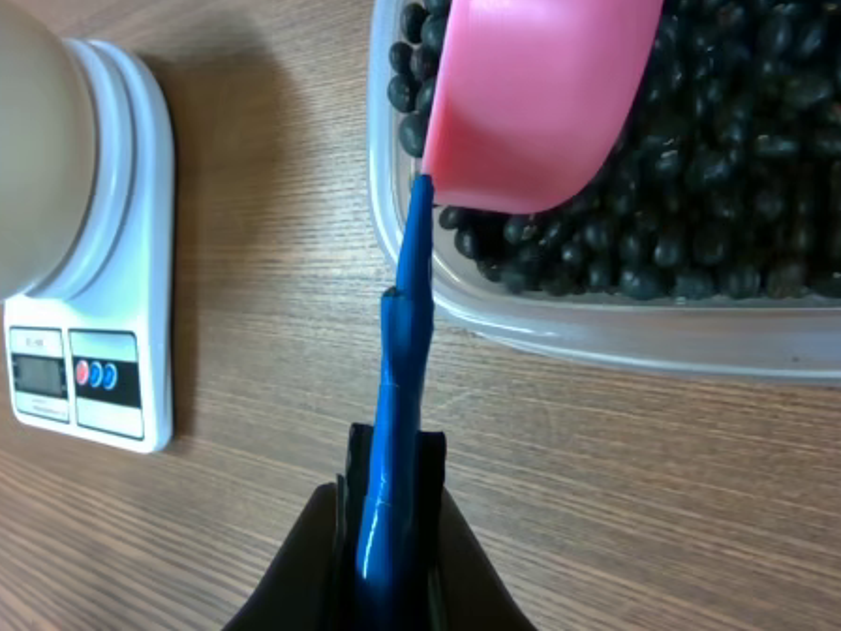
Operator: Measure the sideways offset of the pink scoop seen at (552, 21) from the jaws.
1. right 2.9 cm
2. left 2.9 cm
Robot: 1
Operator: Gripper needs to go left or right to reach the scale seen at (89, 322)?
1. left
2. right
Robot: 1
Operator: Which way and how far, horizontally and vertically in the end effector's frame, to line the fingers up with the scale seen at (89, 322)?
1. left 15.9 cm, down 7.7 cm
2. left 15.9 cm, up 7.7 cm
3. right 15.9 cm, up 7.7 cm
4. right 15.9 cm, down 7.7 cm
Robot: 1
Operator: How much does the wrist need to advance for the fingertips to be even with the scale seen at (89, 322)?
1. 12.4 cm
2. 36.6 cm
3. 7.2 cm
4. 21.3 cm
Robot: 4
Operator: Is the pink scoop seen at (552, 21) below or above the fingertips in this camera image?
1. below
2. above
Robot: 2
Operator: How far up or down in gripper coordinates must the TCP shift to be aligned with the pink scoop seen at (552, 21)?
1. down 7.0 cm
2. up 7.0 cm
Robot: 2
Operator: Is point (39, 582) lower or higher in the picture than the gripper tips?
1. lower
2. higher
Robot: 1
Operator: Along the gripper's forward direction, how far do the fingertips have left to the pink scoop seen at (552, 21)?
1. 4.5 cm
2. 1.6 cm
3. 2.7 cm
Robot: 1
